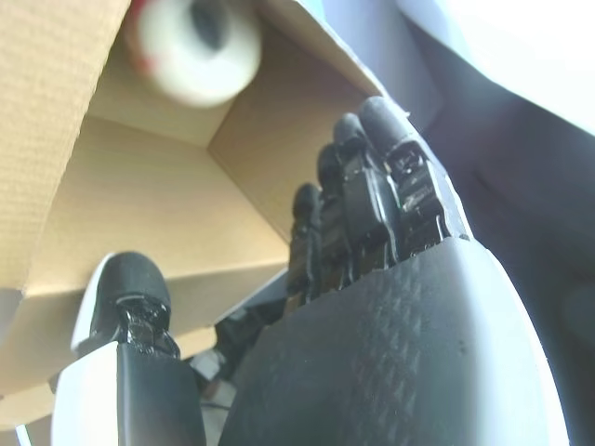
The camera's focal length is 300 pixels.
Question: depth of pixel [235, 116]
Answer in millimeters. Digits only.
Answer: 314

